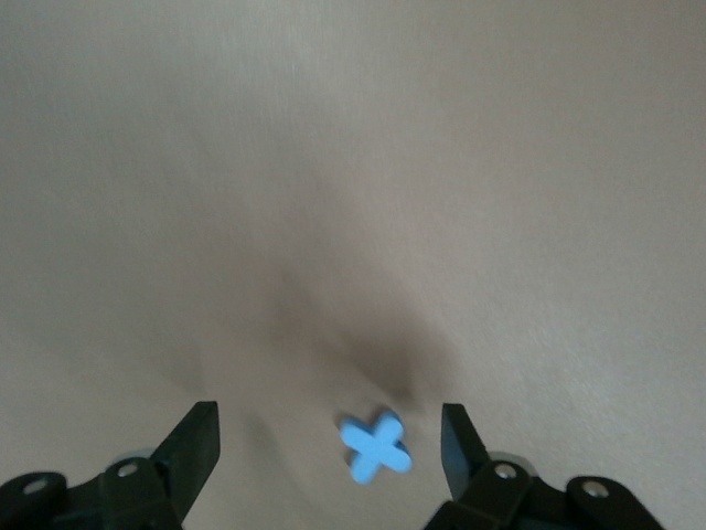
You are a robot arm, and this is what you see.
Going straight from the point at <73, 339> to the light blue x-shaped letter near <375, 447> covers 130 millimetres.
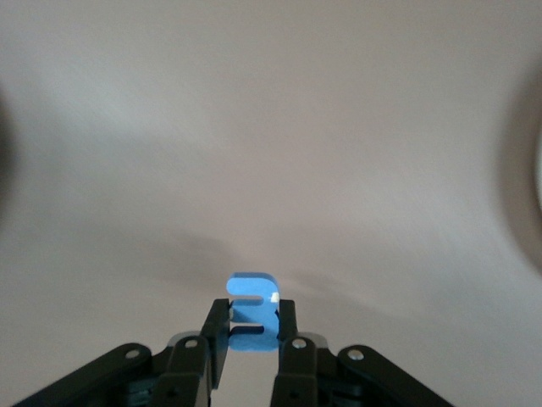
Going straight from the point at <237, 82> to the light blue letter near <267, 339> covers 160 millimetres.
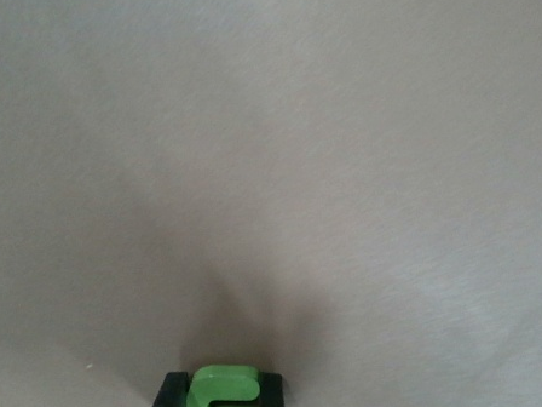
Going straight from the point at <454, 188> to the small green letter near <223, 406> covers 102 millimetres.
